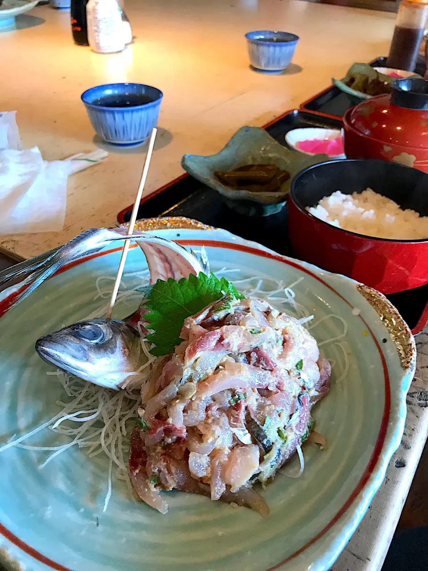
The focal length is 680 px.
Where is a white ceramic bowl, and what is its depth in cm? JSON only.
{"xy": [311, 135], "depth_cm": 72.5}
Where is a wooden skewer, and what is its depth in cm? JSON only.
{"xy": [131, 223], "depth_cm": 46.2}
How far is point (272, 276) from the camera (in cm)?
50.5
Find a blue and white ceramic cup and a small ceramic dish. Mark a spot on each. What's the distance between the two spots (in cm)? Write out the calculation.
Blue and white ceramic cup: at (123, 111), depth ≈ 70.5 cm
Small ceramic dish: at (244, 155), depth ≈ 66.1 cm
Gap in the image plane ≈ 13.5 cm
Depth gap = 70.5 − 66.1 = 4.4 cm
Distance = √(gap in the image plane² + depth gap²) = √(13.5² + 4.4²) = 14.2 cm
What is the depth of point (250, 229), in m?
0.607
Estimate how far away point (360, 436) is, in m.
0.406
